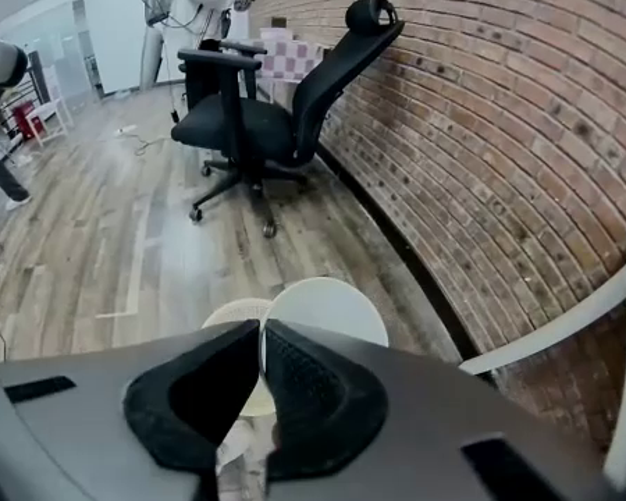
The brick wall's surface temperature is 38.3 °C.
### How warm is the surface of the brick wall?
38.3 °C

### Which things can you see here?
Black gripper fingers, pale round objects, a black office chair, a wood-look floor and a brick wall.

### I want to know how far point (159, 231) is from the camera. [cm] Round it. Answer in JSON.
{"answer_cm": 86}

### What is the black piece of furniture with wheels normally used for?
Sitting at a desk

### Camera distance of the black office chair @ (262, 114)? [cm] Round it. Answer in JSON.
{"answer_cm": 82}

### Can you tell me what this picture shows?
A wide-angle view from a gripper shows its black fingers in front of pale round objects on a wood-look floor, with an office chair beside a brick wall.

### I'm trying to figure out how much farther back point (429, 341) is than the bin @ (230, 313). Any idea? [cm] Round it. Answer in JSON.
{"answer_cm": 33}

